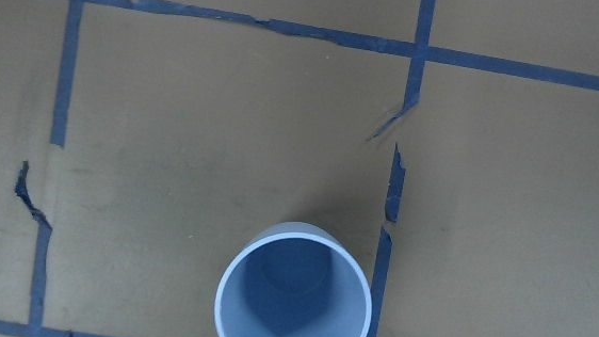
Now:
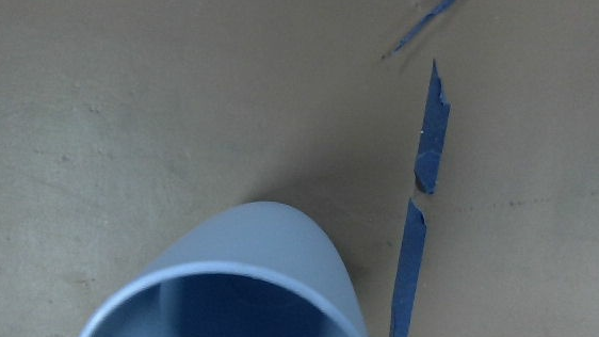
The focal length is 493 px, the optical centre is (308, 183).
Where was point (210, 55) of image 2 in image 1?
[264, 135]
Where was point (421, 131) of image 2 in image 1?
[389, 184]
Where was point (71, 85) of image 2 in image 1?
[177, 150]
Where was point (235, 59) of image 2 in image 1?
[279, 138]
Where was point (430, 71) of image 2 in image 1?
[394, 149]
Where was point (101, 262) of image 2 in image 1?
[184, 263]
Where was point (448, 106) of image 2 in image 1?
[404, 169]
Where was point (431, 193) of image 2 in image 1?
[394, 222]
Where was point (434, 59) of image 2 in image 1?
[396, 142]
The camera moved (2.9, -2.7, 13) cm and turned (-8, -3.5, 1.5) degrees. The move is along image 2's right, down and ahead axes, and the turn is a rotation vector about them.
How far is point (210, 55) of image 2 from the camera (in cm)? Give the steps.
Match in image 1: (264, 135)
Lens distortion: small
Corrected for the turn = (264, 135) rotated by (8, 3.5, -1.5) degrees = (291, 65)
Disparity in x = 291 - 210 = 81 px
Pixels from centre = 291 - 308 = -17 px
Depth = (focal length * move right - pixels from centre * move ahead) / disparity = (493 * 2.9 - (-17) * 13) / 81 = (1429.7 - (-221)) / 81 = 1650.7 / 81 = 20.4 cm
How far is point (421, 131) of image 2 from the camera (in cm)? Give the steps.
Match in image 1: (389, 184)
Lens distortion: small
Corrected for the turn = (389, 184) rotated by (8, 3.5, -1.5) degrees = (420, 112)
Disparity in y = 112 - 131 = -19 px
Pixels from centre = 112 - 183 = -71 px
Depth = (focal length * move down - pixels from centre * move ahead) / disparity = (493 * (-2.7) - (-71) * 13) / (-19) = (-1331.1 - (-923)) / (-19) = -408.1 / (-19) = 21.5 cm
